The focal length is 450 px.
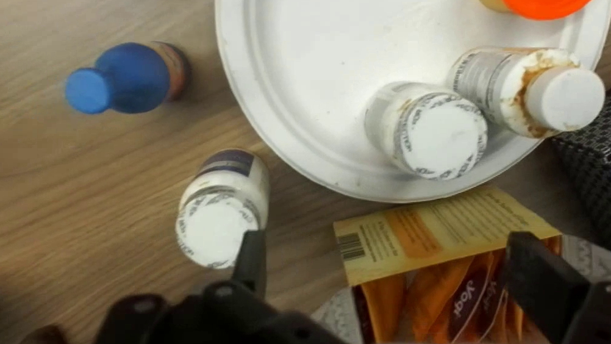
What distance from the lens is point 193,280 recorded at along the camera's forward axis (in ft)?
1.011

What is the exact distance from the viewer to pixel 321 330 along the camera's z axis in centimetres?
9.2

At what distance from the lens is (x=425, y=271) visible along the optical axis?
26.8 centimetres

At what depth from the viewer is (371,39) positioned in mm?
268

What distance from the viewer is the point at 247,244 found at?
0.141 m

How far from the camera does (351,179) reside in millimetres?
271

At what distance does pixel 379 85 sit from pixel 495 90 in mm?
79

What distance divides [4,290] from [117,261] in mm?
82

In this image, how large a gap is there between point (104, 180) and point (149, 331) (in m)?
0.213

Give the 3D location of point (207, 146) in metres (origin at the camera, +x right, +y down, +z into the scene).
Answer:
(-0.062, -0.016, 0.282)

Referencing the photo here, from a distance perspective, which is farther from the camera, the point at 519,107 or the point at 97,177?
the point at 97,177

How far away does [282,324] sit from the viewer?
9.3cm

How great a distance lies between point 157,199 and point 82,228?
0.055 meters

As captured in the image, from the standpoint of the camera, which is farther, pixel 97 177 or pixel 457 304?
pixel 97 177

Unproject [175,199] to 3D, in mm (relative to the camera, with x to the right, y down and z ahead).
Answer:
(-85, 18, 291)

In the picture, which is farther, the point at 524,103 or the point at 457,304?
the point at 457,304

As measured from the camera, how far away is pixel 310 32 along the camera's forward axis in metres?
0.264

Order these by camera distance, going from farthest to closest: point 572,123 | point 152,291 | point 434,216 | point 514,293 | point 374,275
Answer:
point 152,291 > point 434,216 > point 374,275 > point 572,123 > point 514,293

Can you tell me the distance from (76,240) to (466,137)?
0.251m

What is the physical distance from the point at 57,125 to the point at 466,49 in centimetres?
25.3

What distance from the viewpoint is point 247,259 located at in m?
0.131

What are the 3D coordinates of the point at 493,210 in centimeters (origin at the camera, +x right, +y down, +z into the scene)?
(10.9, 2.3, 26.0)

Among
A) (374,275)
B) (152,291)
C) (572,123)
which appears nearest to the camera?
(572,123)
